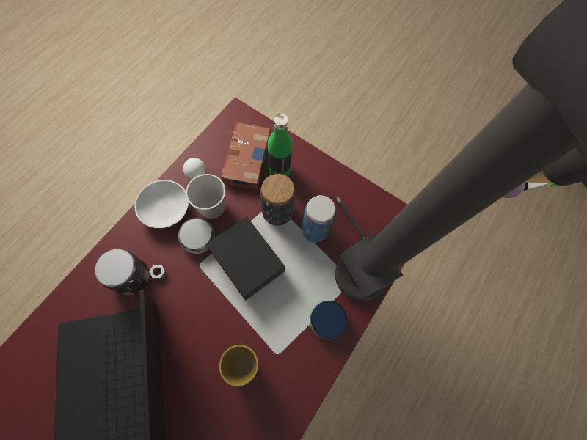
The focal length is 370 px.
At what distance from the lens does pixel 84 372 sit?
0.803 metres

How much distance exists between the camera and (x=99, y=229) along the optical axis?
1.695m

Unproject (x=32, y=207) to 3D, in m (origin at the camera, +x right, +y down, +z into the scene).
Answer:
(-1.213, -0.060, 1.716)

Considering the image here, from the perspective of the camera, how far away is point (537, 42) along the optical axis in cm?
29.1

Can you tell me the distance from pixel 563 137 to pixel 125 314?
0.865m

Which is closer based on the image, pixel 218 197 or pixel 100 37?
pixel 218 197

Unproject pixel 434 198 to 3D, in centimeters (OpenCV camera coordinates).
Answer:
(18.7, -2.9, 48.9)

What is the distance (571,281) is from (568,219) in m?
0.318

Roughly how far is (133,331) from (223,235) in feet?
0.970

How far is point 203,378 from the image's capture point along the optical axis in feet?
2.697

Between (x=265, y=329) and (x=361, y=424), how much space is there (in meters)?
0.890

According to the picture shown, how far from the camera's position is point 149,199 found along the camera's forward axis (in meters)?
0.950

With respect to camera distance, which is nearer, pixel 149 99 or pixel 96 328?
pixel 96 328

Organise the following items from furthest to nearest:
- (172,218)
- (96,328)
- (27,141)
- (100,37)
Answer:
(100,37)
(27,141)
(172,218)
(96,328)

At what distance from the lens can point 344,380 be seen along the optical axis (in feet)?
5.001

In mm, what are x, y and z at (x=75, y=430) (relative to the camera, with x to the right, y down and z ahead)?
(-452, 437, 765)

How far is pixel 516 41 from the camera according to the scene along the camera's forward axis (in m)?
2.231

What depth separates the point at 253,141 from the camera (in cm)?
99.6

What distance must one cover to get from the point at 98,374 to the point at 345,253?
598 mm

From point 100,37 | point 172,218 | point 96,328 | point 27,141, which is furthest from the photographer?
point 100,37

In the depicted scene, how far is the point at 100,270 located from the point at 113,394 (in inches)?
10.51

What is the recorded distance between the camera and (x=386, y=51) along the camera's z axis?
2151 mm

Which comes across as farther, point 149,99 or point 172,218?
point 149,99
